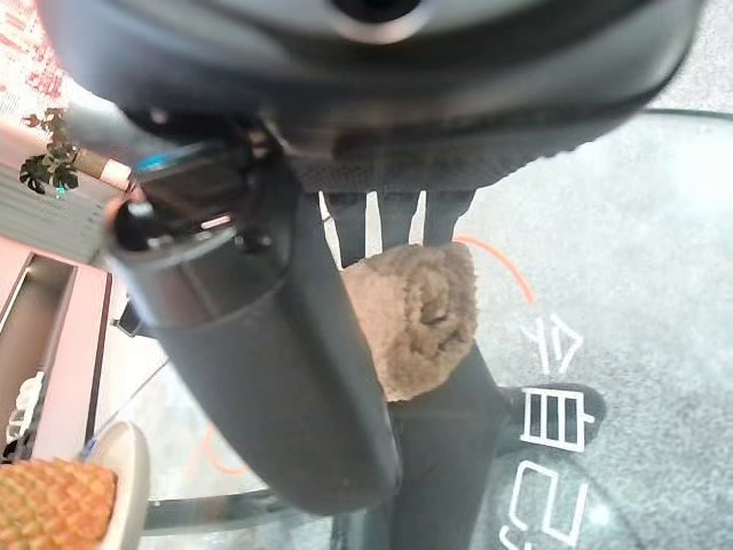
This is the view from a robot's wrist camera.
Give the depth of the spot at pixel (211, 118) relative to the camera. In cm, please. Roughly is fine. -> Estimated at 5cm.
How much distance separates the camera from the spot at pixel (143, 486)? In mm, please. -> Around 311mm.
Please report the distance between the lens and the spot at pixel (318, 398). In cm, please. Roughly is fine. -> Maybe 7cm.
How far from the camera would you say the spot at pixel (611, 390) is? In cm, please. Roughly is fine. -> The camera is 47cm from the spot at pixel (611, 390).
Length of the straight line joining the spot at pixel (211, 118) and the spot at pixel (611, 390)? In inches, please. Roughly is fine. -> It comes to 23in.
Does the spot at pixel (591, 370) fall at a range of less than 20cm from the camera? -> no
